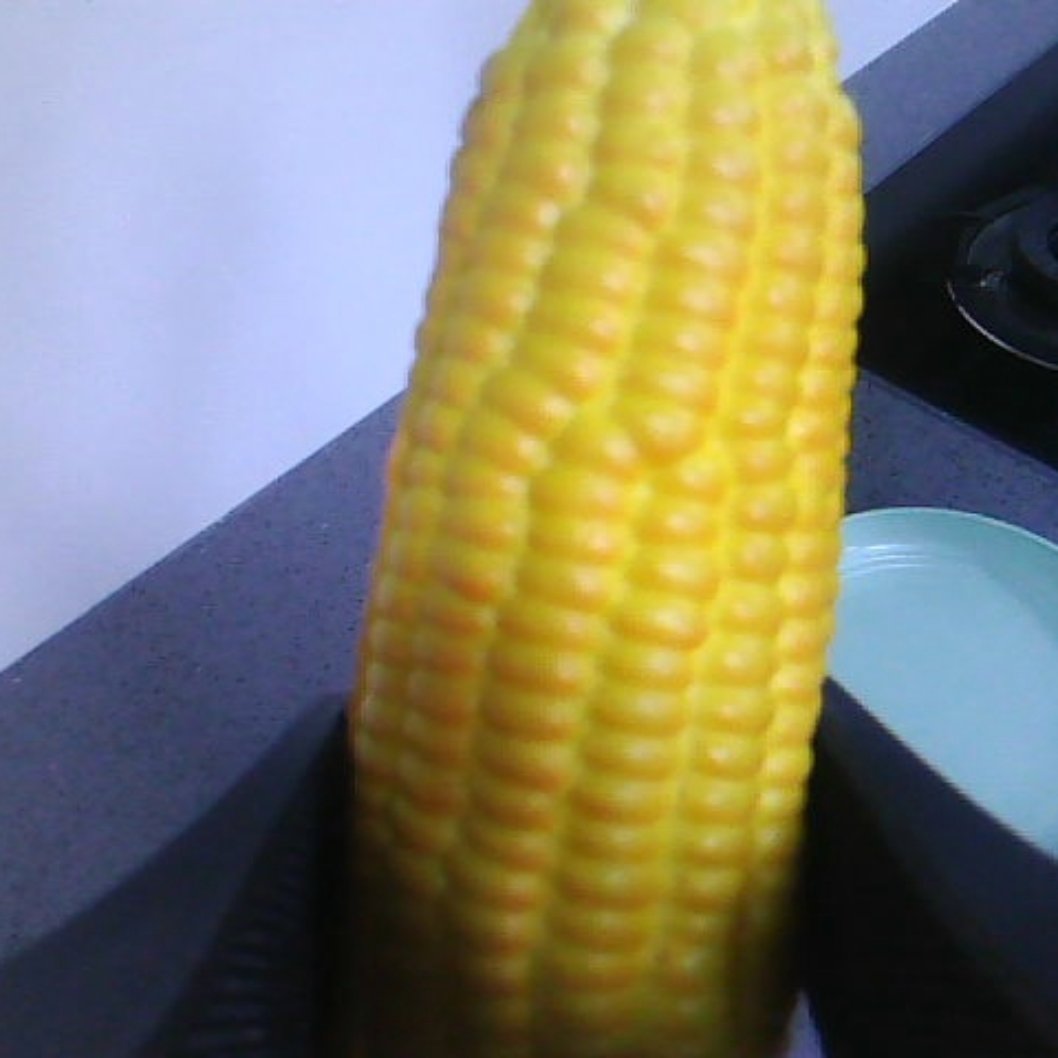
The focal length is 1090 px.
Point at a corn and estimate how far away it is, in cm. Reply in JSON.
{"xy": [585, 706], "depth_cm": 9.1}
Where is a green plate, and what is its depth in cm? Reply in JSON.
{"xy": [1001, 660], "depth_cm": 52.0}
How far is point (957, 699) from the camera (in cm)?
50.8
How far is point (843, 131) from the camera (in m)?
0.102
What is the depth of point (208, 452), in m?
0.600
